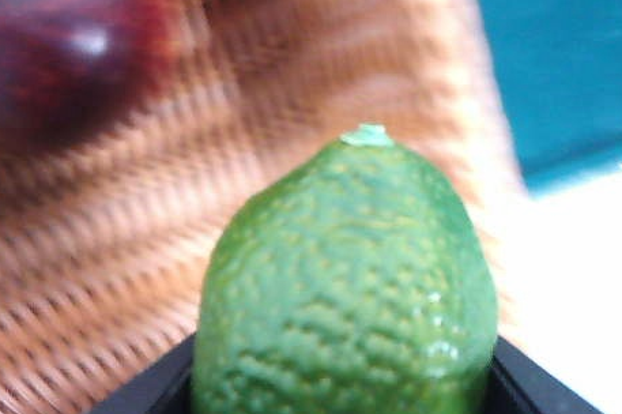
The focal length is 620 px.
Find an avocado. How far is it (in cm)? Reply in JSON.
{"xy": [346, 330], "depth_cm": 8.1}
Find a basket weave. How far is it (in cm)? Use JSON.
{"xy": [305, 44], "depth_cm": 18.9}
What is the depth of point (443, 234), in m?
0.093
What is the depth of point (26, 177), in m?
0.189
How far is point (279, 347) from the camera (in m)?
0.082
